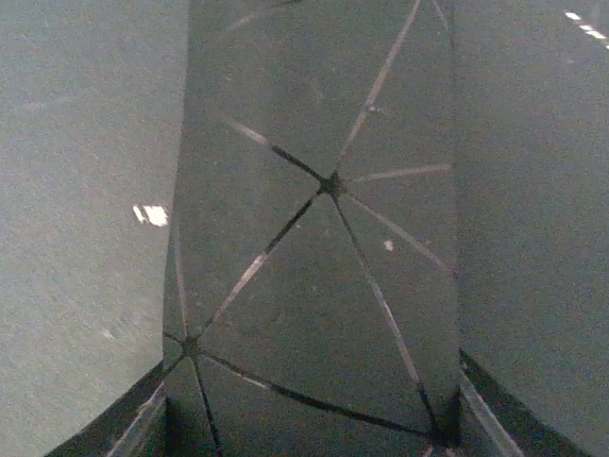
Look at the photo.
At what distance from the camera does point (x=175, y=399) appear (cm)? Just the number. 6.9
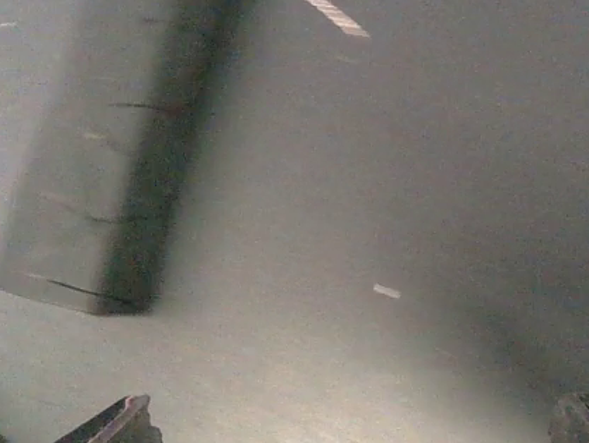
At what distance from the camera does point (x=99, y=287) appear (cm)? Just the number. 19.7
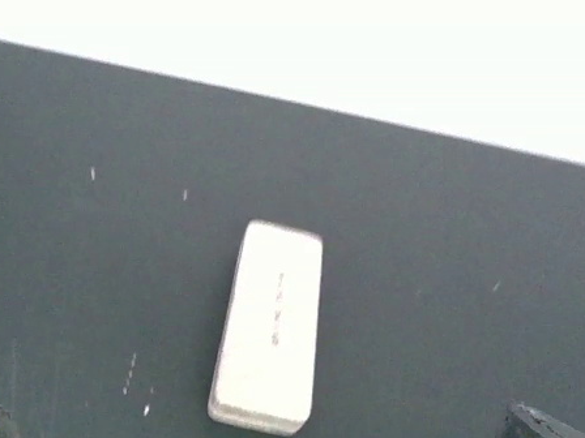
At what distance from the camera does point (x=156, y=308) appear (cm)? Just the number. 39.0
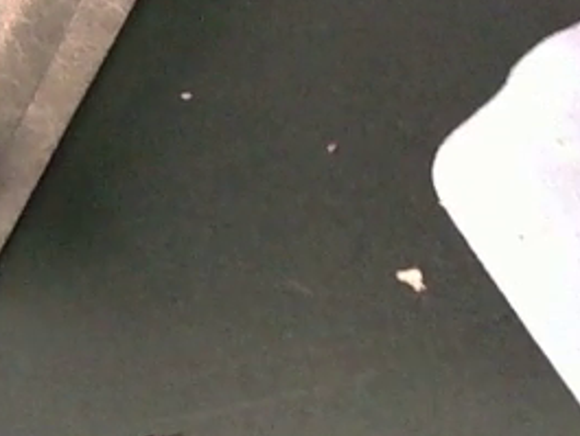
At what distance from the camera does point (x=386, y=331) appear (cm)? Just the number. 18.6
